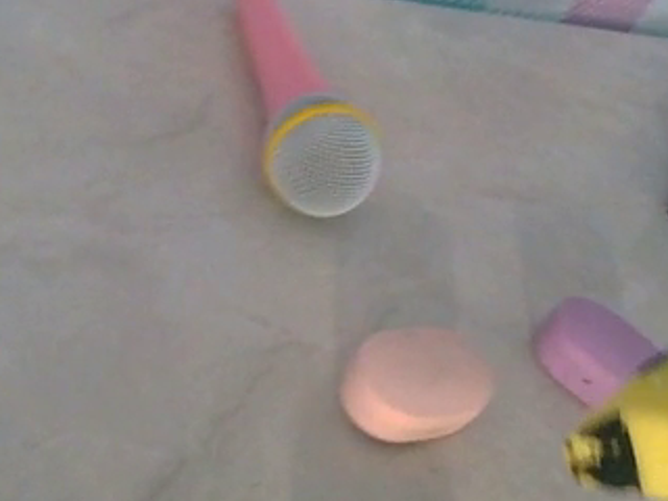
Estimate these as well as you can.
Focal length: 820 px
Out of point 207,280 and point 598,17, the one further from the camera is point 598,17.
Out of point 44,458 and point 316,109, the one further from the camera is point 316,109.
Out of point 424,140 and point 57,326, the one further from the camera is point 424,140.
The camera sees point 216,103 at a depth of 415 millimetres.
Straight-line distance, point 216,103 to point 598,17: 436 millimetres.
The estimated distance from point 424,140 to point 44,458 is 292 millimetres.
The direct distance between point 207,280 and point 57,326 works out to 68 millimetres.
